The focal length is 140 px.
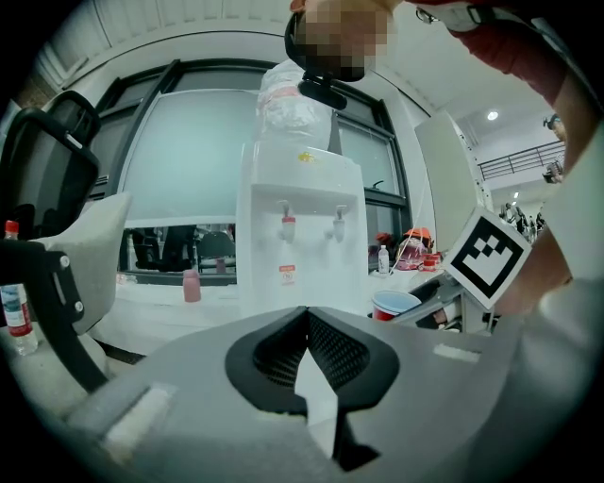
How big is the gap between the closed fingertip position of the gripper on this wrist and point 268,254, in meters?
0.187

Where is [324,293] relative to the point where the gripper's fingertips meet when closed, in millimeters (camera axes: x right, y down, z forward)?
(42, 75, 206)

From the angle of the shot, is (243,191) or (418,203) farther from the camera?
(418,203)

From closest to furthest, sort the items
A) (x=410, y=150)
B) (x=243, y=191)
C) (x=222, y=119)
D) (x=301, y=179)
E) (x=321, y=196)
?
1. (x=243, y=191)
2. (x=301, y=179)
3. (x=321, y=196)
4. (x=222, y=119)
5. (x=410, y=150)

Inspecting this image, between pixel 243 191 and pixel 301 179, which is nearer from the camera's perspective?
pixel 243 191

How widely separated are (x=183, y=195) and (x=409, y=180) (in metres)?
2.024

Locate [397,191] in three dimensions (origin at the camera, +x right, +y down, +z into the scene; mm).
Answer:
(1032, -519, 1338)

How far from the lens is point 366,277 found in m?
0.327

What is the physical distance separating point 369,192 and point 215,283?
4.456ft

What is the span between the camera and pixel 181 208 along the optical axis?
2.475ft

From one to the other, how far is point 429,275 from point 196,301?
3.724 feet

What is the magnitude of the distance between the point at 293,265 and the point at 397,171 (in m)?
1.684

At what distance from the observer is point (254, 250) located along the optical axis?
25.7 cm

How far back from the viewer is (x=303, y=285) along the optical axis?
11.84 inches

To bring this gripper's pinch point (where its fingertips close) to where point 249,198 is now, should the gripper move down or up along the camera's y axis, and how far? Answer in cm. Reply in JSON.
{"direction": "up", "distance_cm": 12.6}

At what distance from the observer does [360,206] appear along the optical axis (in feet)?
1.085

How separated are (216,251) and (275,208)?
88.8cm

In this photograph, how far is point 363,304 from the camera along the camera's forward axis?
1.044 ft

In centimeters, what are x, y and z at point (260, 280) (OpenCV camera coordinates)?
(-8.2, 8.1, 26.4)

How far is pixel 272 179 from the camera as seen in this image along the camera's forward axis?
10.03 inches

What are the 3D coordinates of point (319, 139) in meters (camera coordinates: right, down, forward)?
(0.050, -0.294, 0.369)

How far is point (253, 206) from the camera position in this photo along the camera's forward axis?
0.832ft

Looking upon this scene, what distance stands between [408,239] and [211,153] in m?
1.681

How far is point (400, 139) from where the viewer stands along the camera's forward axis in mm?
1266

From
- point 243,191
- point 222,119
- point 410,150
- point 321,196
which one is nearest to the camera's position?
point 243,191

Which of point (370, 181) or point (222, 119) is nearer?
point (222, 119)

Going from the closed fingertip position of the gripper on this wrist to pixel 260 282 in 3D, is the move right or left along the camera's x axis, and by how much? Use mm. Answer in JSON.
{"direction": "left", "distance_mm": 91}
